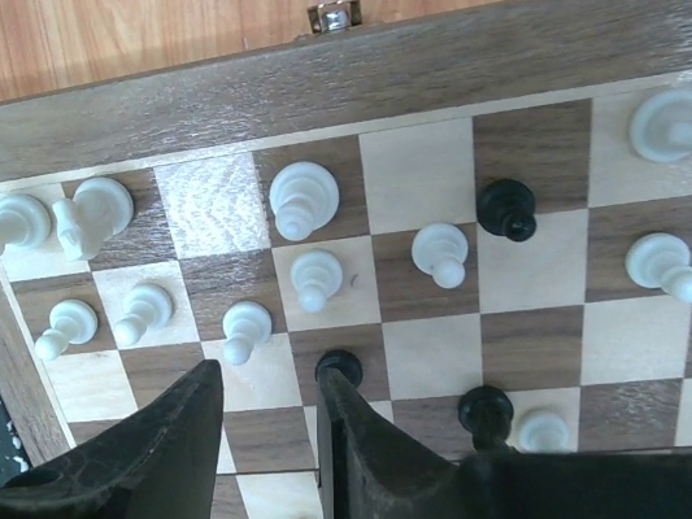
Operator: What is the distance that the fingertips are from the board at <667, 375>? Tell me briefly.
Robot: Approximately 5.1 in.
Operator: Forward distance along the gripper's axis, fingertips to the white pawn at <660, 256>? Tell me briefly.
Robot: Around 1.0 in to go.
Operator: Looking down the gripper's axis, how far ahead of the tips is the black pawn at <506, 200>? Tell me briefly.
Robot: 1.4 in ahead.
Operator: What's the sideways correction so the jaws line up with the white pawn at <660, 256>? Tell me briefly.
Robot: Estimate: 4.2 in to the right.
Operator: Does the black pawn at <506, 200> appear on the left or right relative to the tool tip? Tell me briefly.
Robot: Right, that's it.
